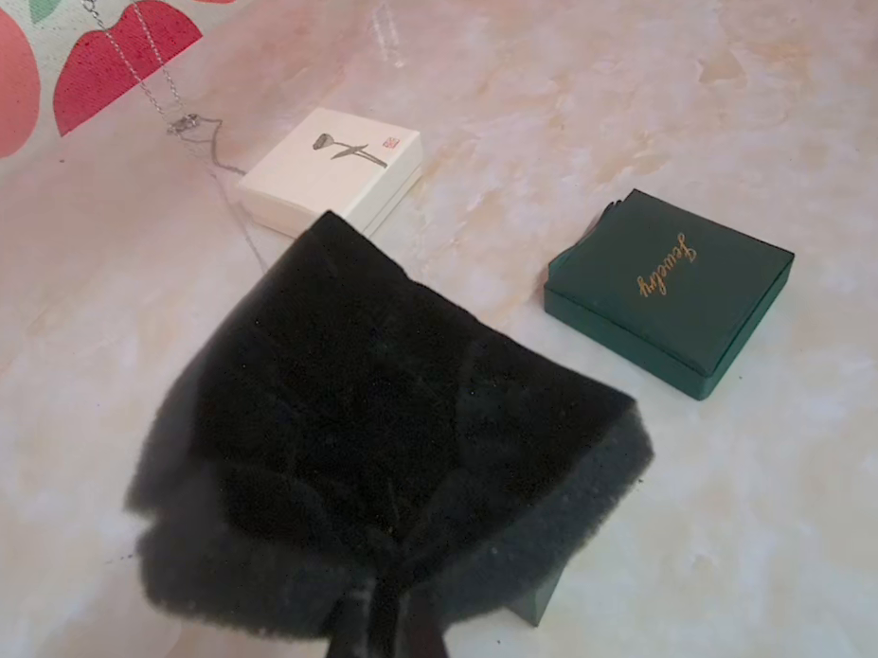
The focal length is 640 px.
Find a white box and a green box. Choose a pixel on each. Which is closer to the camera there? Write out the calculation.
White box: at (344, 165), depth ≈ 39.9 cm
Green box: at (666, 283), depth ≈ 30.8 cm
Depths: 30.8 < 39.9
Closer: green box
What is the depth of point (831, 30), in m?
0.453
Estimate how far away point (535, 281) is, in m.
0.354
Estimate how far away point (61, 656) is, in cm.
26.6
